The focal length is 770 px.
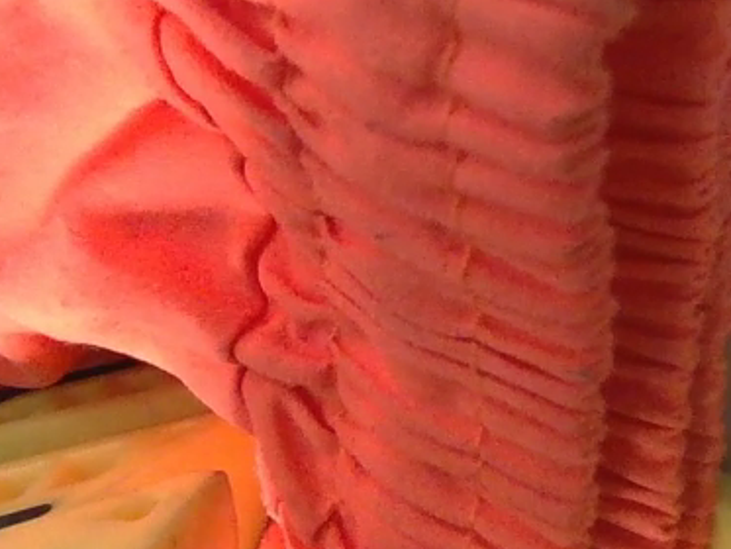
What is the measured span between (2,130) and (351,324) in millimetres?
54

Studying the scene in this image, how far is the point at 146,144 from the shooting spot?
0.09 m

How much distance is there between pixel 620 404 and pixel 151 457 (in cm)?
6.0

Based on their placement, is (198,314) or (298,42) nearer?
(298,42)

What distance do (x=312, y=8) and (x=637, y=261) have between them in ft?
0.12

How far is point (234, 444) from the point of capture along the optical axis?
103 mm

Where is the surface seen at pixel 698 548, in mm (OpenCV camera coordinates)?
(35, 28, 79)

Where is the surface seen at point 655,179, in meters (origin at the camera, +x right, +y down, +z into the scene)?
(0.025, -0.008, 0.064)

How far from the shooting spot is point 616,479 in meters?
0.07

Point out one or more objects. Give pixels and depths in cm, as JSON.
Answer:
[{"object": "gathered waistband", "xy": [488, 230], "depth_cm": 6.5}]

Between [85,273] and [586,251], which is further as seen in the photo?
[85,273]

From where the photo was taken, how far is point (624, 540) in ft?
0.25

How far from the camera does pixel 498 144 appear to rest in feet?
0.20

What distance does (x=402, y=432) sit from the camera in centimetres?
7.8

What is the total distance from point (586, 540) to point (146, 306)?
55 mm

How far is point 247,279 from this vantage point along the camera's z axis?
8.8 cm

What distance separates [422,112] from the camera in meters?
0.06

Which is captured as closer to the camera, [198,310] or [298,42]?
[298,42]
